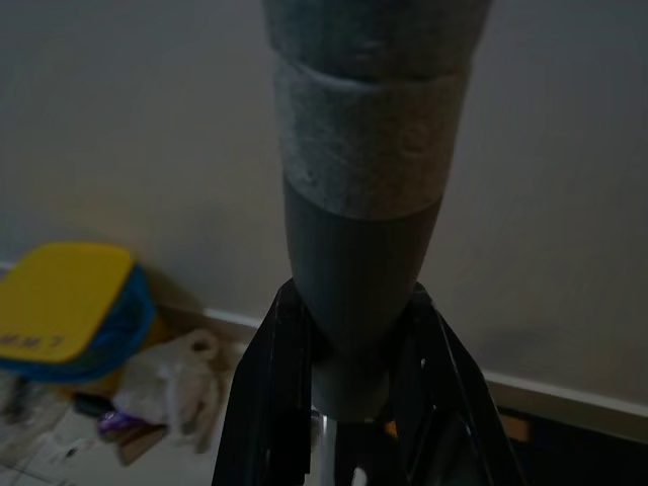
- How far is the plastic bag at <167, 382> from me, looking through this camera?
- Maybe 0.76 m.
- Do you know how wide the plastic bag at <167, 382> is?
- About 0.19 m, judging by the image.
